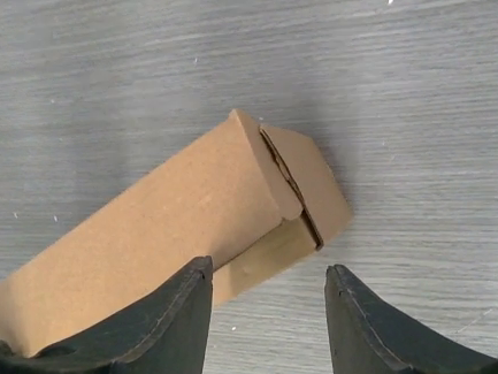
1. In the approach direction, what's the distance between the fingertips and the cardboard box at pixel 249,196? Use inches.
0.9 inches
